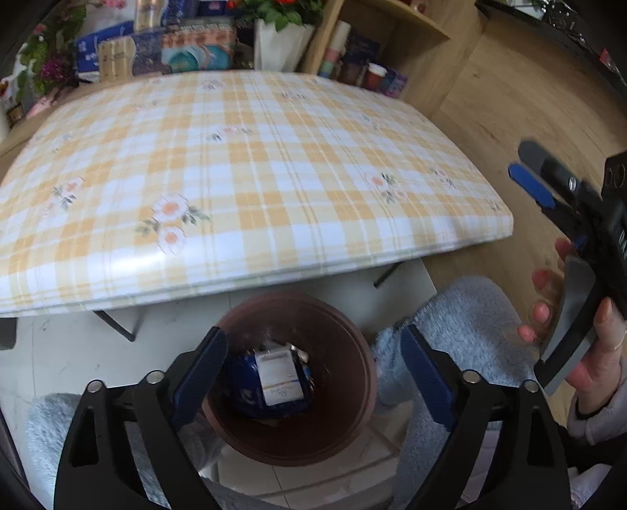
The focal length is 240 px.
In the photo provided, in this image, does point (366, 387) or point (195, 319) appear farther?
point (195, 319)

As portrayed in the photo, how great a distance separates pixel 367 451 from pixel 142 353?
26.35 inches

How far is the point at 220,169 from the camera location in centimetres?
25.1

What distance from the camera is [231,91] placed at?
0.38 meters

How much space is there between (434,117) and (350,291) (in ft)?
2.54

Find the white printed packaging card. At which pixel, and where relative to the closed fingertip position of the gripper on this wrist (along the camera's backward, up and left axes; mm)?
(278, 377), offset (-281, -182, 61)

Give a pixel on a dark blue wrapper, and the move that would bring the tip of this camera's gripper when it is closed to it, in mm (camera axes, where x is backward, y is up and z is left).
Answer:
(243, 392), offset (-269, -216, 131)

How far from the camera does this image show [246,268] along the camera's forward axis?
8.38 inches

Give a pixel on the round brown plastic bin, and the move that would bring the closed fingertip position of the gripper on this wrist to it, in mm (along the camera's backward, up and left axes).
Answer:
(345, 396), offset (-247, -204, -60)

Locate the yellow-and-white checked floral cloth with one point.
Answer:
[250, 164]

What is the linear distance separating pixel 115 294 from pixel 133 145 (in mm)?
216

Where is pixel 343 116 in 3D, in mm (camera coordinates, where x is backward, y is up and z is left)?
(-425, 292, -65)

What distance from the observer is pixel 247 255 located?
0.699 ft

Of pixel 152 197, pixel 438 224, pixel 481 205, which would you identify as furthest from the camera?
pixel 481 205

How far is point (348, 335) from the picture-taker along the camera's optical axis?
14.47 inches

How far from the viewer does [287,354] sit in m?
0.44

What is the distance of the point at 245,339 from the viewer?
18.80 inches

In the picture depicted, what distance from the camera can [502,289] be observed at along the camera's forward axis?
24.54 inches

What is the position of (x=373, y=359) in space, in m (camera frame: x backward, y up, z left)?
(-0.344, -0.153, -0.095)

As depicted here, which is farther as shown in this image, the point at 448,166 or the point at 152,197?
the point at 448,166

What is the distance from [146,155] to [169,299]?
19.1cm
